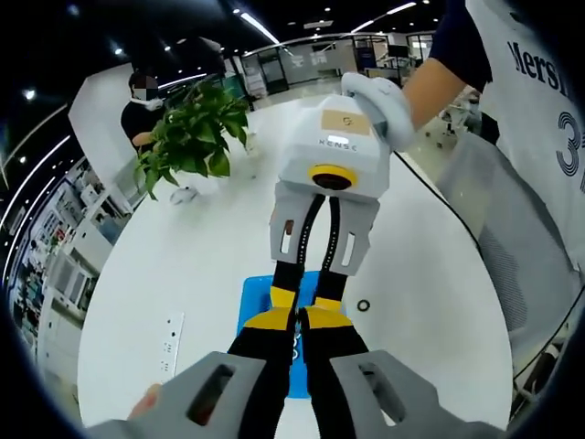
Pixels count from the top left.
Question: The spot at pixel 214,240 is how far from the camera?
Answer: 0.42 meters

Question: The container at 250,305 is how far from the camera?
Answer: 0.26 meters

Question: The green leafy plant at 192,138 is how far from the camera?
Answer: 0.38 meters

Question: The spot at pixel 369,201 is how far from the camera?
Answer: 0.14 meters

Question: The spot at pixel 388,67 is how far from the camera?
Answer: 3.39 meters

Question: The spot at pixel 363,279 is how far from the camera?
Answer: 0.28 meters

